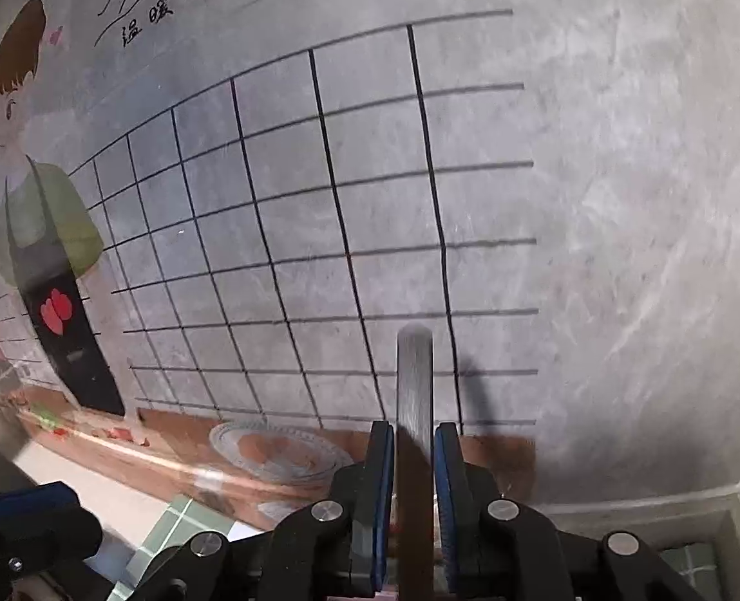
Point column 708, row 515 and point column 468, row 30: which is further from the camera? I think point column 708, row 515.
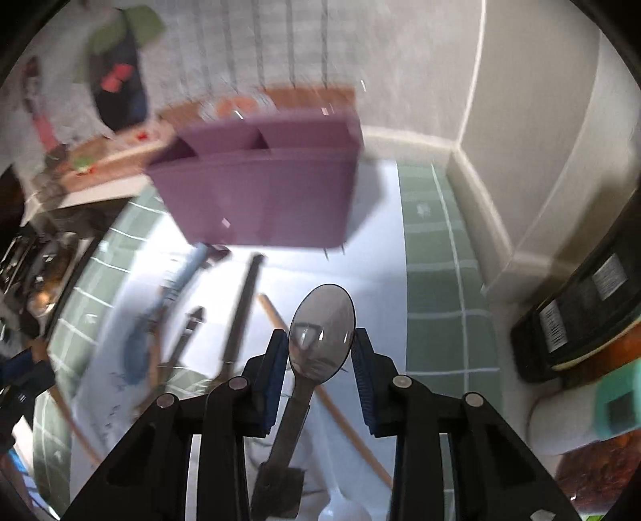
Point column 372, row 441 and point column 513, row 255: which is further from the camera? I think point column 513, row 255.
